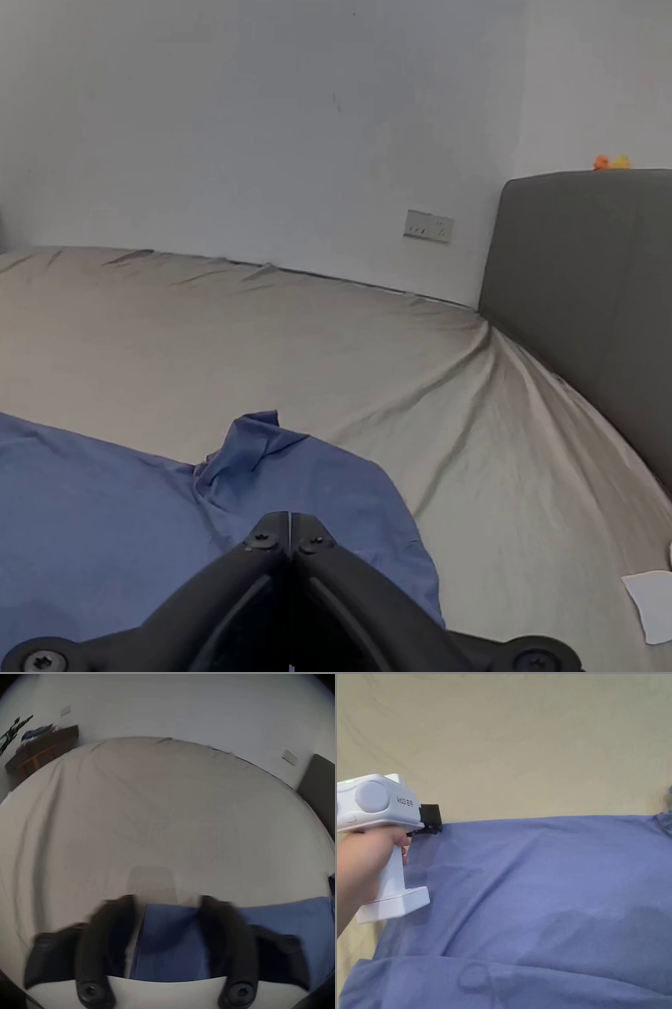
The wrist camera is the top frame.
What depth does the camera see the surface at <497, 594> at in cm? -> 23.0
Let me know the depth of the surface at <69, 448>. [cm] -> 28.3
What's the distance to the surface at <221, 257> from the camera position in cm? -> 129.5
